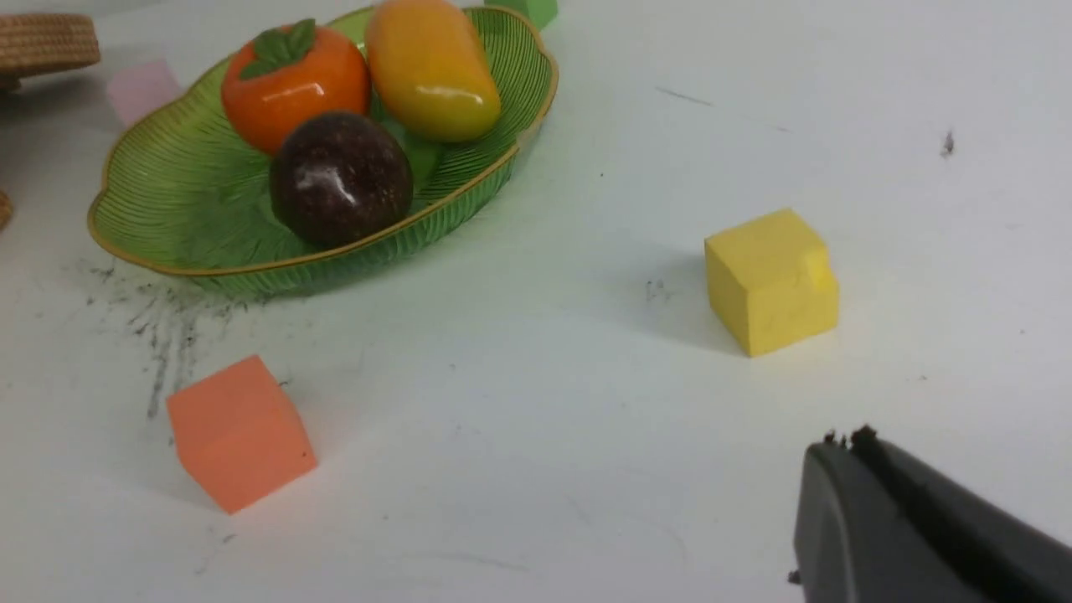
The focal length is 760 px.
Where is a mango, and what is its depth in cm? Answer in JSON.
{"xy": [430, 69], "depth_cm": 39.2}
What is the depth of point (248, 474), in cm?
27.2
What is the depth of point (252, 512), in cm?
27.8
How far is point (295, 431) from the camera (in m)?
0.273
